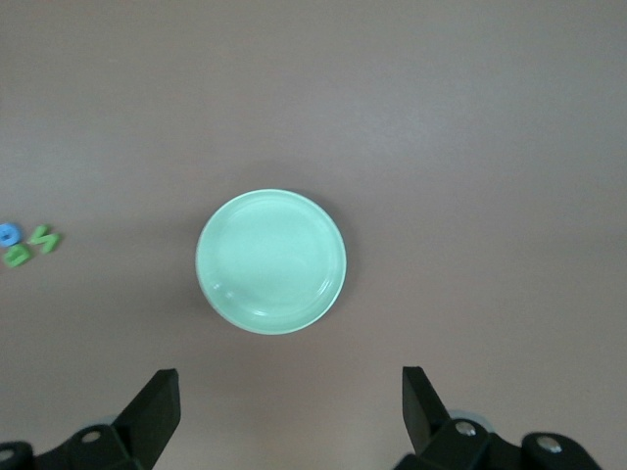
Estimate the camera's range to the mint plate at pixel 269,261. -> about 527 mm
which way to nudge the arm for the mint plate at pixel 269,261, left or right -> left
